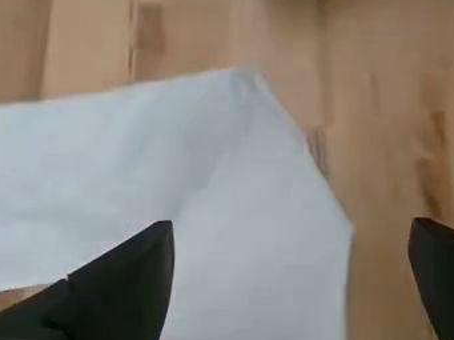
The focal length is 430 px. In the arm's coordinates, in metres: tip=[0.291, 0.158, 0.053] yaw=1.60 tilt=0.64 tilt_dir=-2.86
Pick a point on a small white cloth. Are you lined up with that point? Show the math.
Small white cloth: at (53, 175)
Where the gripper would land, going straight down: (312, 246)
Offset right in the image ≈ -0.112 m
Offset up in the image ≈ 0.030 m
Image right, in the arm's axes = (cos(yaw), sin(yaw)) = (cos(1.60), sin(1.60)) = (-0.029, 1.000)
Image up, in the arm's axes = (-sin(yaw), cos(yaw)) = (-1.000, -0.029)
Move = offset right × image right + offset up × image up = -0.112 × (-0.029, 1.000) + 0.030 × (-1.000, -0.029) = (-0.027, -0.113) m
New position = tip + move = (0.291, 0.158) + (-0.027, -0.113) = (0.264, 0.045) m
Distance to move = √((-0.027)² + (-0.113)²) = 0.116 m
Lined up (within 0.02 m)? 0.116 ≥ 0.02, so no
